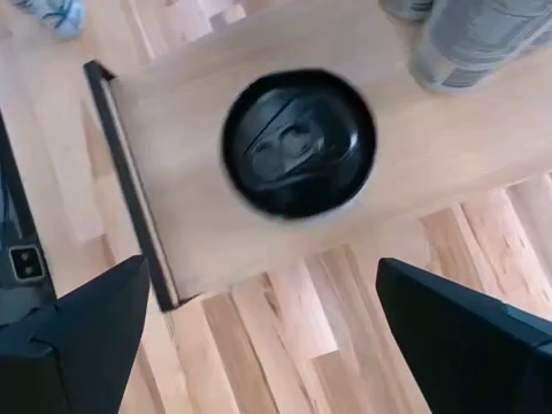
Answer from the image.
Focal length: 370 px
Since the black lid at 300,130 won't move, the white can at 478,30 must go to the left in the image to meet it.
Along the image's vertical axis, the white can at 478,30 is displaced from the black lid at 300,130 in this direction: up.
